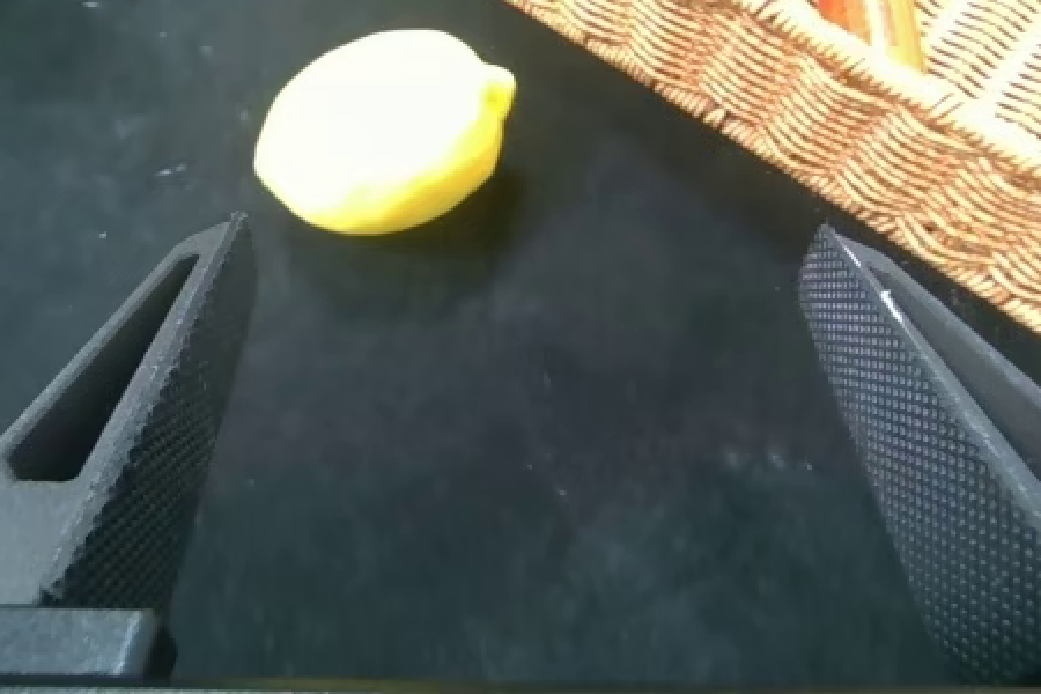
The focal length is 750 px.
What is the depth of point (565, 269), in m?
0.264
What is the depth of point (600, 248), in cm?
26.5
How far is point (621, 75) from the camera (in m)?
0.291
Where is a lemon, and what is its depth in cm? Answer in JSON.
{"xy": [380, 130], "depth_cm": 23.9}
